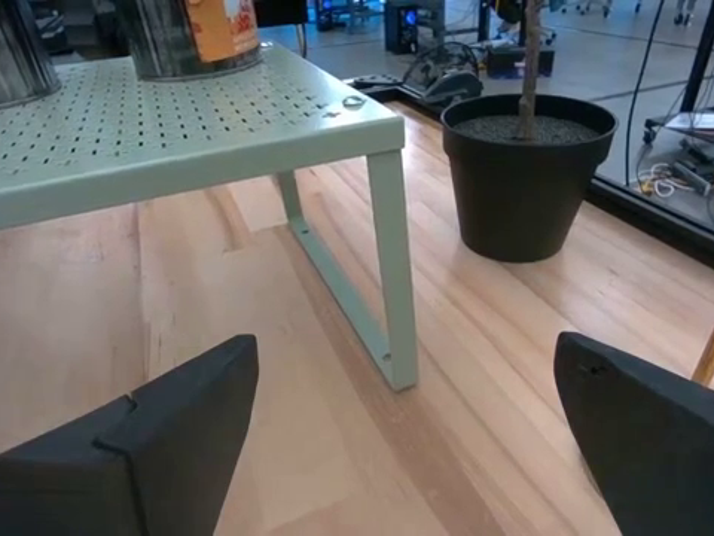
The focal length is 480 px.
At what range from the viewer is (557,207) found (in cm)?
32.8

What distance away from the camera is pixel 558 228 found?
1.133 feet

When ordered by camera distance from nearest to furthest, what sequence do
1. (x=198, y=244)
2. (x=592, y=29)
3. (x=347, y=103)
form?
(x=347, y=103)
(x=198, y=244)
(x=592, y=29)

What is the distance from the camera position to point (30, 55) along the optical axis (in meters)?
0.248

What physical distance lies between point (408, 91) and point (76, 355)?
0.594m

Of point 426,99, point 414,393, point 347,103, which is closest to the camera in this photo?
point 347,103

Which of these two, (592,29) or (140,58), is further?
(592,29)

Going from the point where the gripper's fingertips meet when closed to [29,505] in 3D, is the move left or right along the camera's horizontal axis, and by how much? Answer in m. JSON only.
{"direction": "left", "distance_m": 0.041}

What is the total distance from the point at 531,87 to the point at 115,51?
1.609ft

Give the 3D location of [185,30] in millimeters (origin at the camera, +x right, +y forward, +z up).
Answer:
(-88, 246, 121)

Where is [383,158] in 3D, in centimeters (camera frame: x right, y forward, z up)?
(1.0, 18.9, 4.3)

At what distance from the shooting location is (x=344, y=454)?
235 mm

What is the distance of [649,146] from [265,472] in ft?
10.787

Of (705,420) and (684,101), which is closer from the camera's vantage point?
(705,420)

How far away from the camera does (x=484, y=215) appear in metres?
0.346

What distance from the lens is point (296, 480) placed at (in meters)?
0.226

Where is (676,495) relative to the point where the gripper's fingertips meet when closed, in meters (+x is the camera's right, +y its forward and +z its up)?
(0.036, -0.038, -0.015)

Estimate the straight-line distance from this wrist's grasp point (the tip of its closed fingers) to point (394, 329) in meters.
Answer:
0.134

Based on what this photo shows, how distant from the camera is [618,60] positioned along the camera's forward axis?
13.780ft

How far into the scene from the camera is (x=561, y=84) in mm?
3722

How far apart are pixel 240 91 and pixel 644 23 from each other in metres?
6.227

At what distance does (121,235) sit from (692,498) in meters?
0.463

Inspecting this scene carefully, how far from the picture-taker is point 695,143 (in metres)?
2.710

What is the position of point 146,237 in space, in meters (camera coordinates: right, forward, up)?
(-0.191, 0.440, 0.028)

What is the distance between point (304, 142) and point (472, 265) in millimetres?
221

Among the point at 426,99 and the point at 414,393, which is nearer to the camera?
the point at 414,393

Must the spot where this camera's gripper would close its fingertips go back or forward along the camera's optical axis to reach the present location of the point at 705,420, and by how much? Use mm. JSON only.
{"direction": "back", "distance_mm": 43}
